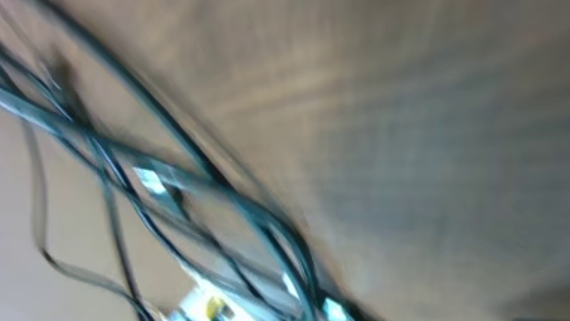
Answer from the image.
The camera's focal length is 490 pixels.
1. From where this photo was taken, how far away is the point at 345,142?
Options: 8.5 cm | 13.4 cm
8.5 cm
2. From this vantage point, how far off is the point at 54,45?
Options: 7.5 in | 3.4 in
7.5 in
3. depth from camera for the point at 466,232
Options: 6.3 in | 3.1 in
3.1 in
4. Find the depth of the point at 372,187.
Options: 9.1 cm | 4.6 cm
9.1 cm
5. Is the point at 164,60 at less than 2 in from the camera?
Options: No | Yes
No
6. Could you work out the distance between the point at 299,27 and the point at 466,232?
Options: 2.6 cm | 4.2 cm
4.2 cm
